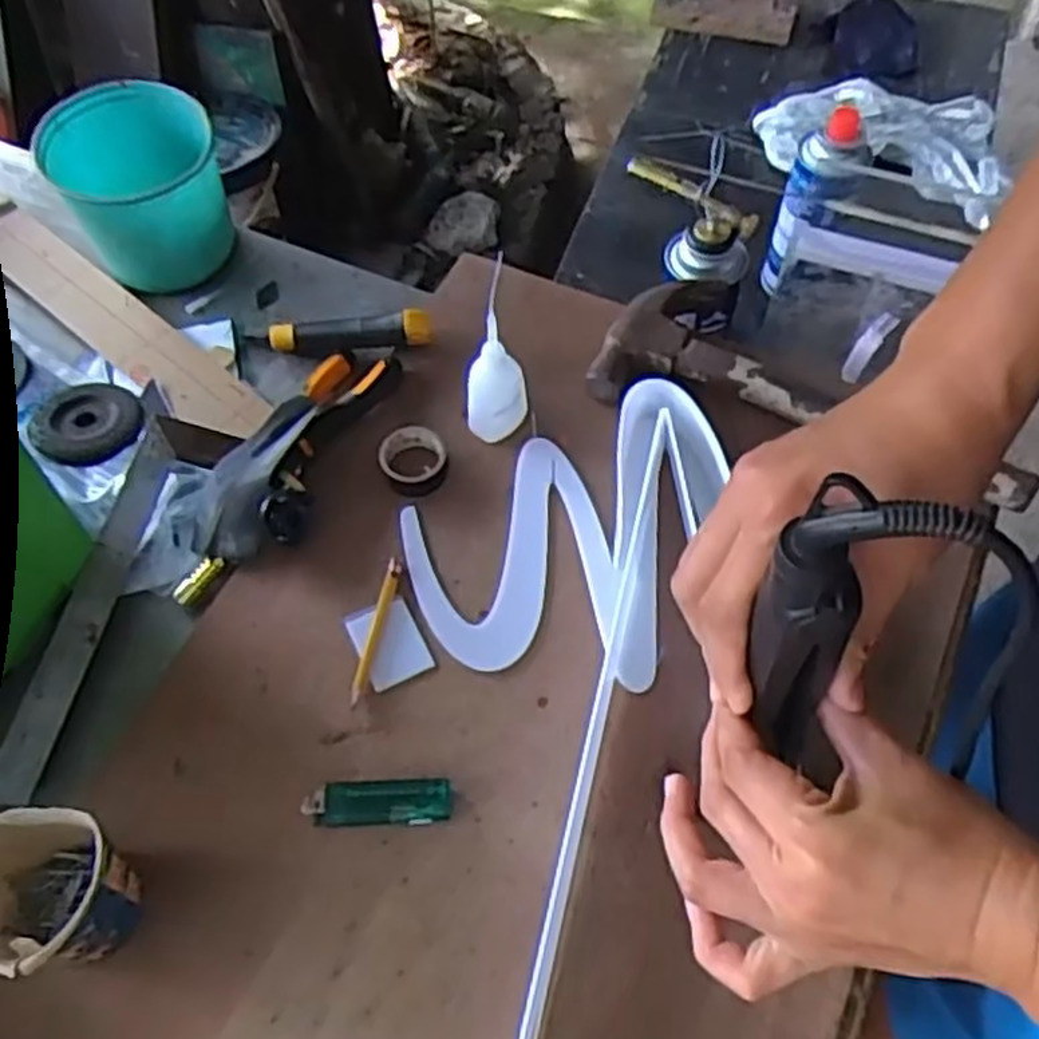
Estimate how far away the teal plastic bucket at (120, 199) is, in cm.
73.0
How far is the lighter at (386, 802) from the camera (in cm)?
52.8
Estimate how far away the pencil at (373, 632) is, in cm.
57.7
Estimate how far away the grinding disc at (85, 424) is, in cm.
67.5
